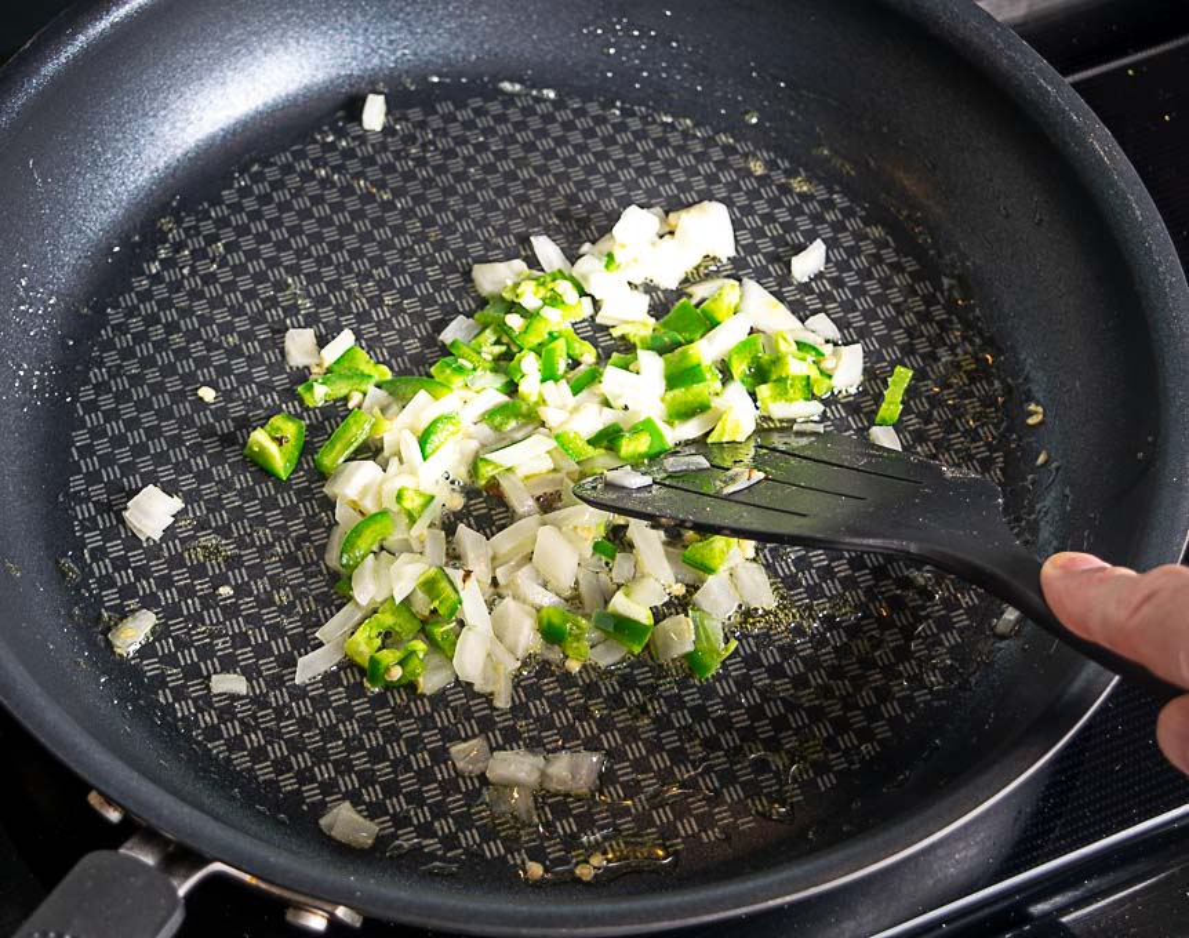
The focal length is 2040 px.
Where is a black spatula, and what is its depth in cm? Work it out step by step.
Pixel: (855, 513)
Edge pixels: (578, 484), (1182, 691)
Apparent size = √((1182 − 578)² + (691 − 484)²) = 638 px
Real size ≈ 16.5 cm
Depth = focal length × real size / apparent size = 2040 × 16.5 / 638 = 52.8 cm
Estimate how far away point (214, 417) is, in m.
0.596
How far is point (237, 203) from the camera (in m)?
0.639
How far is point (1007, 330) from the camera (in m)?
0.621
